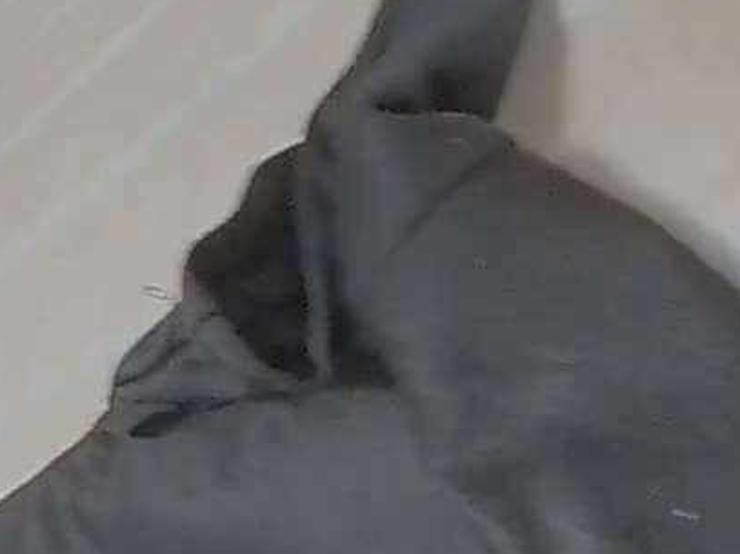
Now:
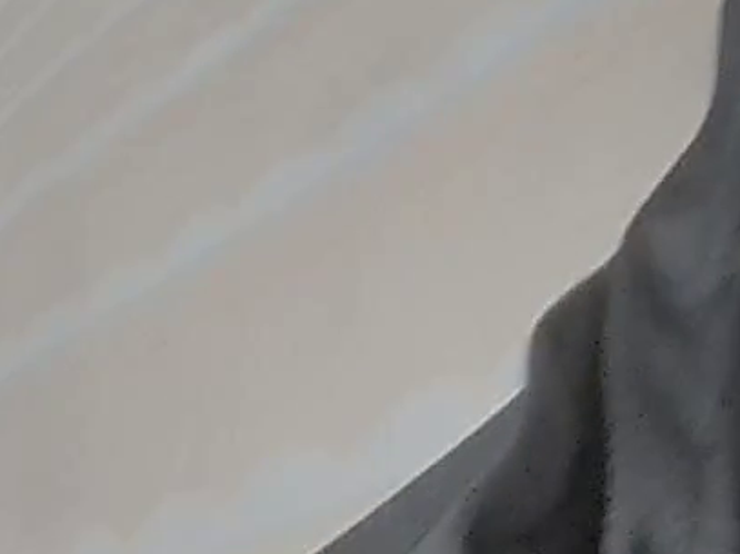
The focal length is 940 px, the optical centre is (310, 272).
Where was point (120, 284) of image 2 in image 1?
[56, 212]
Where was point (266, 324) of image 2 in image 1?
[146, 216]
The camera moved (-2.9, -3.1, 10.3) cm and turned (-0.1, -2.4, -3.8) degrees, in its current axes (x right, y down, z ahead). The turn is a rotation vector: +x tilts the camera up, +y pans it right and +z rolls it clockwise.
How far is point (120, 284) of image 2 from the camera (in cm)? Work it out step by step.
Same point in image 1: (56, 212)
Lens distortion: small
Corrected for the turn = (56, 212) rotated by (0.1, 2.4, 3.8) degrees = (102, 196)
Disparity in y = 196 − 284 = -88 px
Pixels from centre = 196 − 272 = -76 px
Depth = (focal length × move down − pixels from centre × move ahead) ÷ disparity = (940 × (-3.1) − (-76) × 10.3) ÷ (-88) = (-2914 − (-782.8)) ÷ (-88) = -2131.2 ÷ (-88) = 24.2 cm
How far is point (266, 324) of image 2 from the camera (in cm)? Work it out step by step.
Same point in image 1: (146, 216)
Lens distortion: small
Corrected for the turn = (146, 216) rotated by (0.1, 2.4, 3.8) degrees = (190, 205)
Disparity in y = 205 − 324 = -119 px
Pixels from centre = 205 − 272 = -67 px
Depth = (focal length × move down − pixels from centre × move ahead) ÷ disparity = (940 × (-3.1) − (-67) × 10.3) ÷ (-119) = (-2914 − (-690.1)) ÷ (-119) = -2223.9 ÷ (-119) = 18.7 cm
